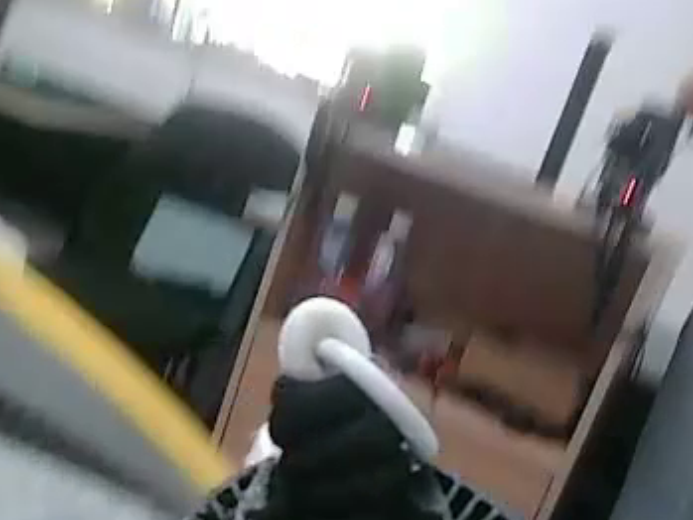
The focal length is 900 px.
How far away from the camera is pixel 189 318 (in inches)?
69.96

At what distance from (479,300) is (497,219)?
0.138m

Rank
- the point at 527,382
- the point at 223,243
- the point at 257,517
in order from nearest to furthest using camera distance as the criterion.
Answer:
the point at 257,517 → the point at 527,382 → the point at 223,243

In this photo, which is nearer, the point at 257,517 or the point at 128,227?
the point at 257,517

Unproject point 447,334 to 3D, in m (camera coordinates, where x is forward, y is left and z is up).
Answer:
(1.469, -0.167, -0.122)

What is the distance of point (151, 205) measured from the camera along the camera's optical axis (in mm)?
1945

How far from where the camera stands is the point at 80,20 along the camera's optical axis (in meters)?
2.342

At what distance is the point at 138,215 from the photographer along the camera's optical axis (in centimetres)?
195.6

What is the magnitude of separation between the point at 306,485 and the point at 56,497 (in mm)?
434

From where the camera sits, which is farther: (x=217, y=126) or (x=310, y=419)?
(x=217, y=126)

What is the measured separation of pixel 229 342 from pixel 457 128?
649 millimetres

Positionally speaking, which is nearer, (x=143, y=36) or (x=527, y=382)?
(x=527, y=382)

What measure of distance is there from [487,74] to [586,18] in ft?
0.722

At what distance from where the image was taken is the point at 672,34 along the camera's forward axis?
1.706 meters

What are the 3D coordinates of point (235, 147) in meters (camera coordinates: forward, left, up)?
(1.896, 0.228, 0.230)

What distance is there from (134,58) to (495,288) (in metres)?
1.240

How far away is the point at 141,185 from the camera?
195.8cm

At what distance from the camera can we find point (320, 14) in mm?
2073

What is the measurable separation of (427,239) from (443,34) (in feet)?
2.077

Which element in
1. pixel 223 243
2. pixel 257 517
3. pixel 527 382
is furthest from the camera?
pixel 223 243

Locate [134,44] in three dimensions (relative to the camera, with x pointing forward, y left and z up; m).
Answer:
(2.274, 0.513, 0.519)

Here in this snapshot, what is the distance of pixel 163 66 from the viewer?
2236 millimetres

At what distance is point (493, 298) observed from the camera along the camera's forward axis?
1450mm
